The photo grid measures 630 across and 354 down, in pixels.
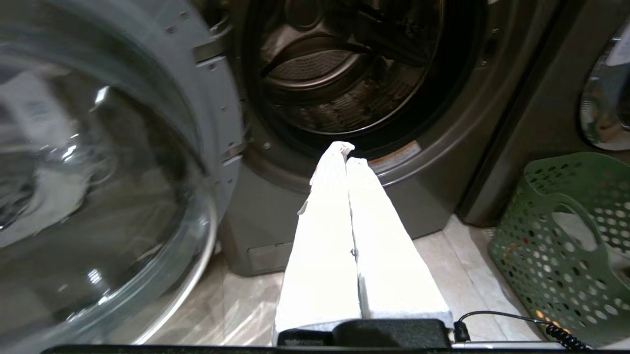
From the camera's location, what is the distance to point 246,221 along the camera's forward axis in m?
0.727

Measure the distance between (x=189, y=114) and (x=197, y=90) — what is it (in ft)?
0.109

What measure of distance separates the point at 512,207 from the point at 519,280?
0.197 meters

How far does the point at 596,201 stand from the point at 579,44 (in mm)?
476

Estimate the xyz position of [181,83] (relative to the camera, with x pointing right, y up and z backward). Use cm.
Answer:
(-15.6, 11.5, -37.7)

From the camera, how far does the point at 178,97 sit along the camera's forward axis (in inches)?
15.24

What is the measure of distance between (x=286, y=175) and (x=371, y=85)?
0.476 meters

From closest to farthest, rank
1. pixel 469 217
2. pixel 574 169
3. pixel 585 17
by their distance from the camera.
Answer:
1. pixel 585 17
2. pixel 574 169
3. pixel 469 217

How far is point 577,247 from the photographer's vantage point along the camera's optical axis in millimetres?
642

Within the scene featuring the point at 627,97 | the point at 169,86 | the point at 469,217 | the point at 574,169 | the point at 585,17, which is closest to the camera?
the point at 169,86

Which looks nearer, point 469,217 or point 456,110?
point 456,110

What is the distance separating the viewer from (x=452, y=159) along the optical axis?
0.755 m

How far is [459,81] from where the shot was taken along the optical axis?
0.663 m

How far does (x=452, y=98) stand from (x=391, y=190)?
242 mm

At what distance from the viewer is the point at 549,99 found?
685 millimetres

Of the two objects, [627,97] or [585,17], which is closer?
[585,17]

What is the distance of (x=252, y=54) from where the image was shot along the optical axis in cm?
48.9

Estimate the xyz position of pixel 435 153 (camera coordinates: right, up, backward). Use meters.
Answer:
(0.284, 0.064, -0.738)

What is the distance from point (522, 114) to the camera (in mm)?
724

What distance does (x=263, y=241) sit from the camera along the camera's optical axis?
0.794 metres

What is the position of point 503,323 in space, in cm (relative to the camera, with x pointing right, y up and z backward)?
(49.3, -36.8, -81.9)

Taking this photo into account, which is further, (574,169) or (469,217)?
(469,217)

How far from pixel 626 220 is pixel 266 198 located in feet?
2.912
